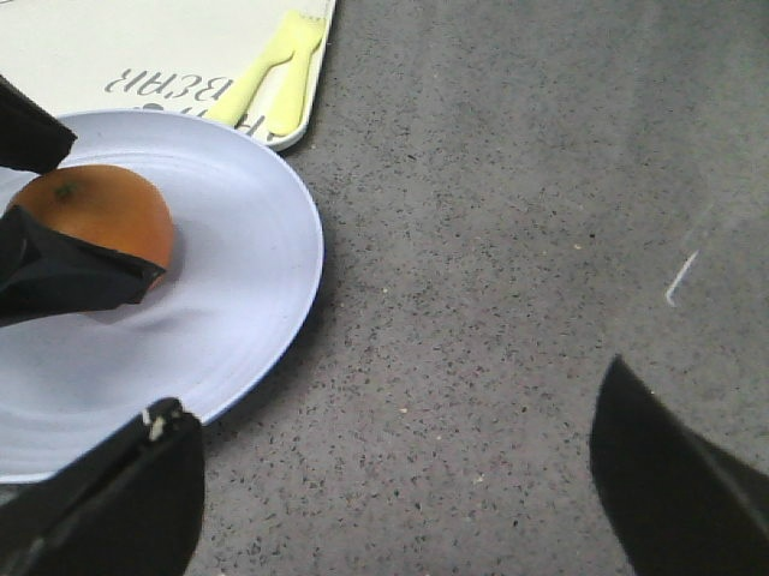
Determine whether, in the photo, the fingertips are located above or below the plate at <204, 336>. Below.
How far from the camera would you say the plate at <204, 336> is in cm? 29.8 cm.
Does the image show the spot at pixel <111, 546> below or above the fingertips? Below.
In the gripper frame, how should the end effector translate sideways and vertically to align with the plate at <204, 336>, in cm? Left 9.2 cm, then down 6.3 cm.
